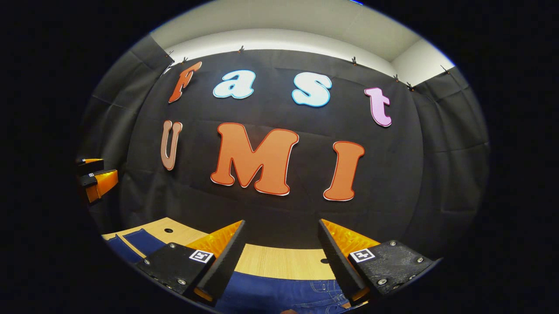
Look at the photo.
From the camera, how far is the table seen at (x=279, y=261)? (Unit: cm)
About 48.7 cm
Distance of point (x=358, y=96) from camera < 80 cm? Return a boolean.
True
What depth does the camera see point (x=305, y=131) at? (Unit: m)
About 0.548 m
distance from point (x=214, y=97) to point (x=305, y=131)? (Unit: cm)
About 46.6 cm
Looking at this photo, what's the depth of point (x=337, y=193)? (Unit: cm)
About 56.4 cm
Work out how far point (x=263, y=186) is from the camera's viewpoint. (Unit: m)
About 0.551 m
